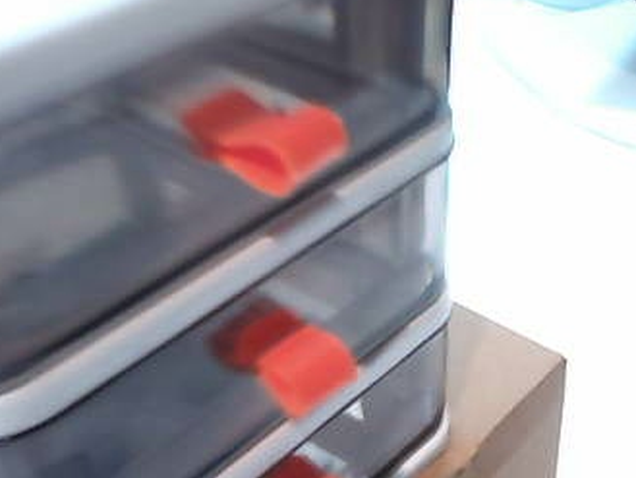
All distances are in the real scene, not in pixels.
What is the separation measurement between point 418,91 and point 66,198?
3.34 inches

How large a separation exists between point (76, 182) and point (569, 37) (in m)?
0.605

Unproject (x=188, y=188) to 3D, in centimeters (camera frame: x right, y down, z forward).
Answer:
(-2.3, -0.9, 15.6)

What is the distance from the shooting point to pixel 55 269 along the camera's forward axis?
5.62 inches

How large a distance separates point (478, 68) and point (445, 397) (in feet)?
1.397

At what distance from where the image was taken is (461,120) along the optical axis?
597 millimetres

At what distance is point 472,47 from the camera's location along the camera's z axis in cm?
68.6

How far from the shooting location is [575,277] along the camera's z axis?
45.3cm

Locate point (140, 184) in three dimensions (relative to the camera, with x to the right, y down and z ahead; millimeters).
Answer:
(-30, -9, 148)

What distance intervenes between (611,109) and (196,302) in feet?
1.606

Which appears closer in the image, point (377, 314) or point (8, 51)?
point (8, 51)

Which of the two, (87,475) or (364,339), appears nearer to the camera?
(87,475)

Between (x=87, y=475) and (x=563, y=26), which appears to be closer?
(x=87, y=475)

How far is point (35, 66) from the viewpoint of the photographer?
0.121 metres

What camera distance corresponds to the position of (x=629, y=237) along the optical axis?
0.476 metres

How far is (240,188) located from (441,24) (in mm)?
60

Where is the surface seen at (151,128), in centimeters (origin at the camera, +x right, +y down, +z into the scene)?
(-2.7, -1.8, 14.5)

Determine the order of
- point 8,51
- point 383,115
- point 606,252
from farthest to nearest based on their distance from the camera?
point 606,252 → point 383,115 → point 8,51

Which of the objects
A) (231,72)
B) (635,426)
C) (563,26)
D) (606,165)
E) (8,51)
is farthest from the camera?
(563,26)

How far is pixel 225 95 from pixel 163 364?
5.6cm

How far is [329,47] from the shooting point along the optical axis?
16.7 cm

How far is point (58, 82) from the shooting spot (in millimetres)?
124

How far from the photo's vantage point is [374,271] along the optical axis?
0.204m
